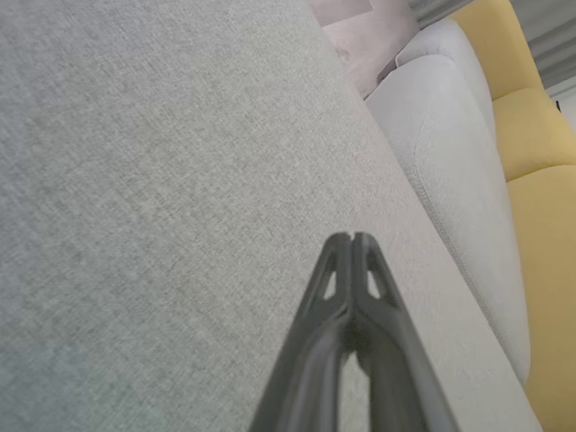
Please report the distance between the lens and the spot at (56, 226).
about 13.6cm
Between the spot at (441, 316) and the spot at (452, 94), which is at greater depth?
the spot at (452, 94)
Depth reading at the spot at (284, 178)?
about 23.1cm
Guess how far the spot at (168, 272) is from the lens.
about 15.9cm
Depth reading at the spot at (535, 333)?
about 87.3cm
How far is the spot at (73, 30) from me, looking through this camera?
about 16.4cm
What's the distance between the spot at (452, 94) and the spot at (168, 272)?
about 106.2cm
